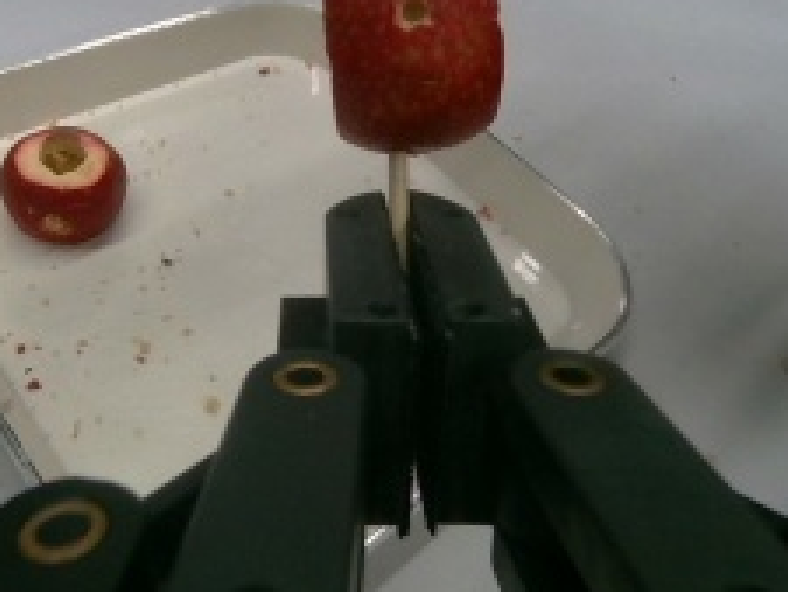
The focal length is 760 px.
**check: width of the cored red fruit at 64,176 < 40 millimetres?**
yes

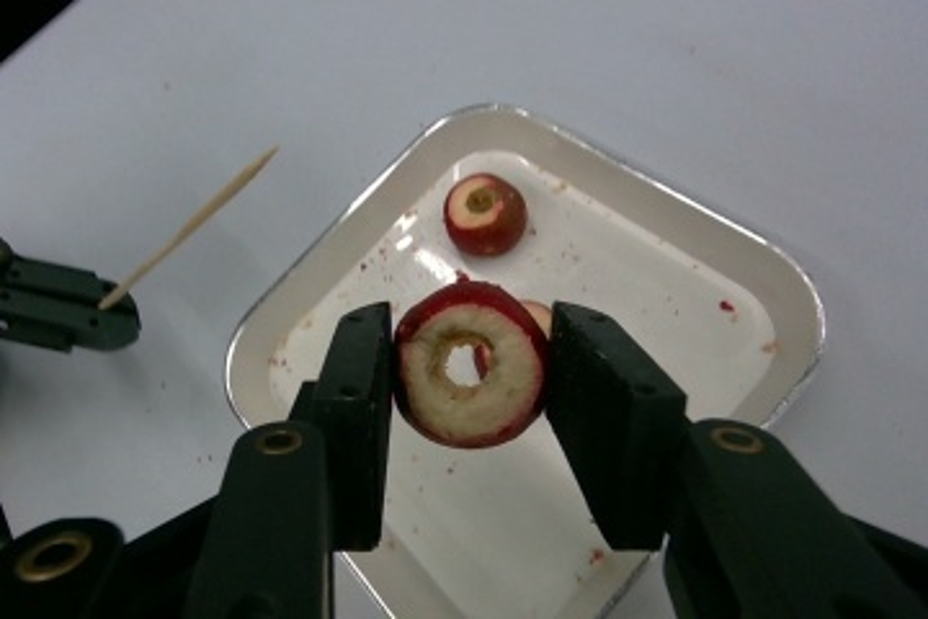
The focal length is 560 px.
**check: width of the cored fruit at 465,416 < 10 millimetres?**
no

